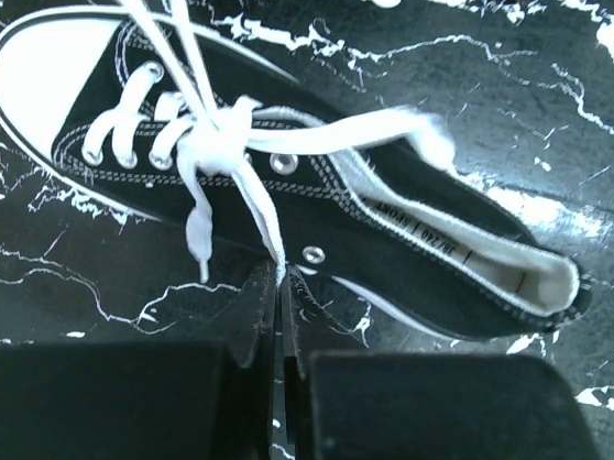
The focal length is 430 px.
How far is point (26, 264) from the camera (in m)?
0.23
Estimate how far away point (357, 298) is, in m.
0.20
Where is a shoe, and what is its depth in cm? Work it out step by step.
Position in the image: (101, 89)
Opposite edges: (20, 18), (542, 332)
Size in the image = sqrt((542 - 20)**2 + (332 - 18)**2) = 609 px
Actual size ~ 23.6 cm
Distance = focal length * actual size / size in the image = 430 * 23.6 / 609 = 16.7 cm
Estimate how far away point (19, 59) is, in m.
0.18
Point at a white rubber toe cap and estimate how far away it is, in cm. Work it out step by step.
Position in the image: (42, 62)
Opposite edges: (7, 130), (66, 16)
Size in the image = sqrt((66 - 7)**2 + (130 - 16)**2) = 128 px
Actual size ~ 5.6 cm
Distance = focal length * actual size / size in the image = 430 * 5.6 / 128 = 18.8 cm
